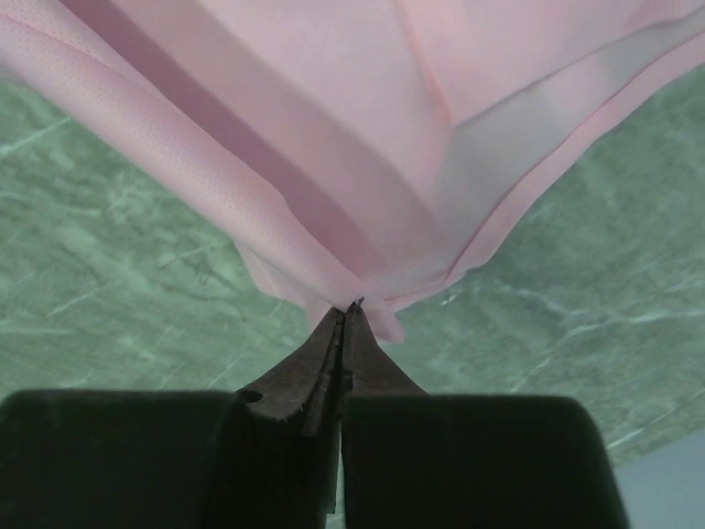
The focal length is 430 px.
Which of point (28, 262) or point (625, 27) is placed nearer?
point (625, 27)

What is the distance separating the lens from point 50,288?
21.9 centimetres

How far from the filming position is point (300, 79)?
167mm

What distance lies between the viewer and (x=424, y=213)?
204 millimetres

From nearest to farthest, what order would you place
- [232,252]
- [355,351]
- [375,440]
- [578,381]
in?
[375,440], [355,351], [232,252], [578,381]

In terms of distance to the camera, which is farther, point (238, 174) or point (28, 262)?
point (28, 262)

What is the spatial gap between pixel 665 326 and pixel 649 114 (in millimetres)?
148

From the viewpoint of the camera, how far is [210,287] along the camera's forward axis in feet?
0.74

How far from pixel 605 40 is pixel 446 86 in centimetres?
6.4

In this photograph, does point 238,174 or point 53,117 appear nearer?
point 238,174

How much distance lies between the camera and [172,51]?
0.515ft

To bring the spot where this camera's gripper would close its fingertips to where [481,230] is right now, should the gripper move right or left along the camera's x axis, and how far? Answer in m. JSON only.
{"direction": "right", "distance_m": 0.065}

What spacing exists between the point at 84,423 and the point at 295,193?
164 millimetres

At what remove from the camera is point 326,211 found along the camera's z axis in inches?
7.76

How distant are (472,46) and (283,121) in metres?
0.08

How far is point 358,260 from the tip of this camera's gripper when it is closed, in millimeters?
66

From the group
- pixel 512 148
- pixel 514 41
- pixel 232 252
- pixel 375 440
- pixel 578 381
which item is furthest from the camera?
pixel 578 381

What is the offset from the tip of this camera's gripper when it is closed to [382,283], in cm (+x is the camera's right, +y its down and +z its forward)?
(1.6, -0.8, 7.1)

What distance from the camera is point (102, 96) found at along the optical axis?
0.12 metres

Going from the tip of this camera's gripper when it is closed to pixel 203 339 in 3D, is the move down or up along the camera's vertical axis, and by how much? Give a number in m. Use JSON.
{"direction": "down", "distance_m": 0.026}

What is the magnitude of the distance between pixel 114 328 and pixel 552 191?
242 millimetres

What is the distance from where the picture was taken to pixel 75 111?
12.3cm

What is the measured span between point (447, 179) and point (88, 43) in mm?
140

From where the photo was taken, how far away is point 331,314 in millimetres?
133

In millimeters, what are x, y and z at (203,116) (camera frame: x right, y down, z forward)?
(-62, -58, 171)

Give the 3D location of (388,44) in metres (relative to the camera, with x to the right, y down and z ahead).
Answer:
(0.010, -0.082, 0.162)

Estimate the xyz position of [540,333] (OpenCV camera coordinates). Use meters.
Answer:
(0.110, 0.044, 0.266)
